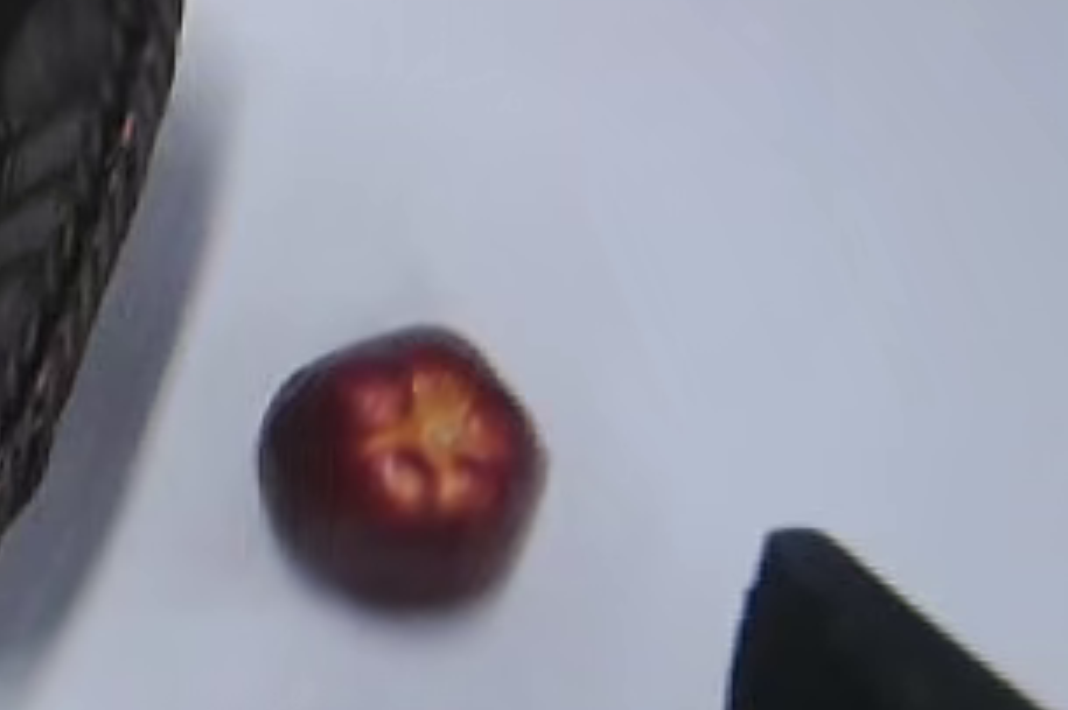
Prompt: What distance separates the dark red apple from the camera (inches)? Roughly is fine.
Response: Approximately 15 inches

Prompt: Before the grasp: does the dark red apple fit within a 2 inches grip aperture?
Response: No

